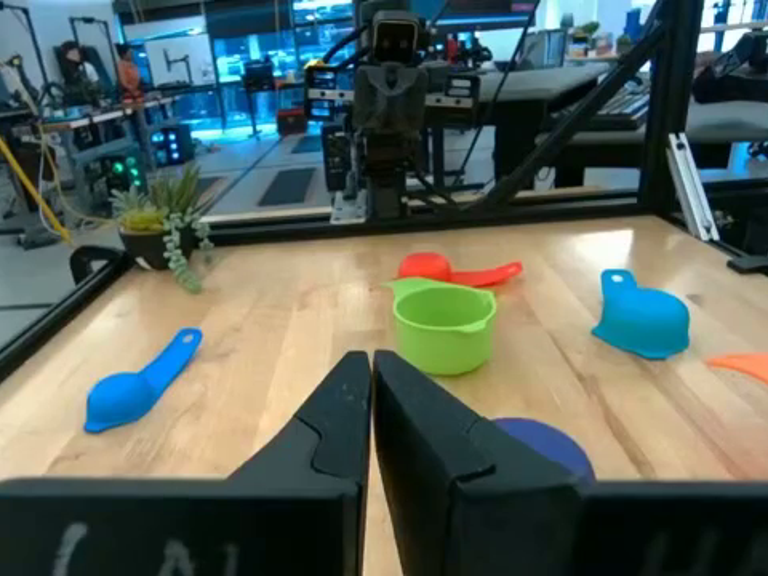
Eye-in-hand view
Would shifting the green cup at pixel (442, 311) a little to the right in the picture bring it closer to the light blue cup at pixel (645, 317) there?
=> yes
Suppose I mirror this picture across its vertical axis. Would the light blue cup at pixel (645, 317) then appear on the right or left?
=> left
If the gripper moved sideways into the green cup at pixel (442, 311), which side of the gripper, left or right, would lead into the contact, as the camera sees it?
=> right
